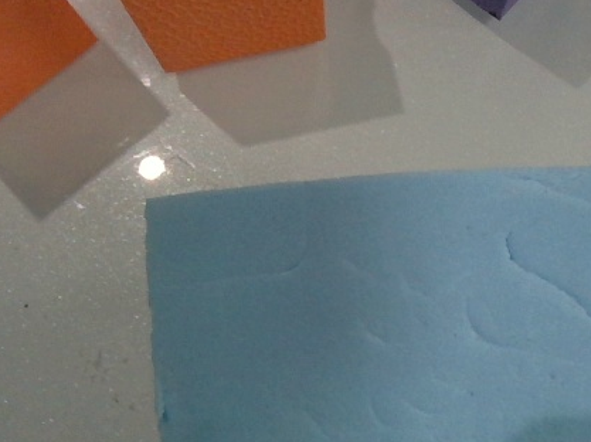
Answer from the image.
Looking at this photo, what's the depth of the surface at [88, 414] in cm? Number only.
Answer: 18.7
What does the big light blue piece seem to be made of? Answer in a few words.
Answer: Soft foam
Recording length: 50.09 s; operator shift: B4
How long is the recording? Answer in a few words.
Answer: 50.09 s
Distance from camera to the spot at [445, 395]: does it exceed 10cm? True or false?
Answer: False.
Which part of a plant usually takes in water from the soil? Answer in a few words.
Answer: The roots
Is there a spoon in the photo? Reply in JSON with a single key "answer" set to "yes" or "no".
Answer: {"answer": "no"}
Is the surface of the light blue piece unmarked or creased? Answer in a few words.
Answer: Creased and dented
